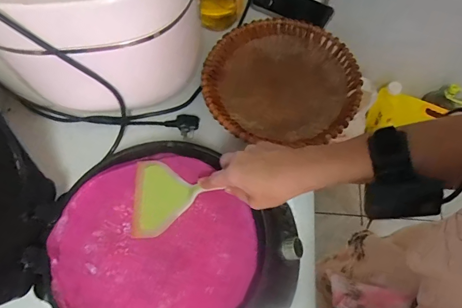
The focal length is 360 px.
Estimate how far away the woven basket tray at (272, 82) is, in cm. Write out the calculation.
Edge pixels: (201, 82), (362, 82)
True size ≈ 27.8 cm
Apparent size = 362 - 201 = 161 px
Depth = focal length × true size / apparent size = 360 × 27.8 / 161 = 62.2 cm
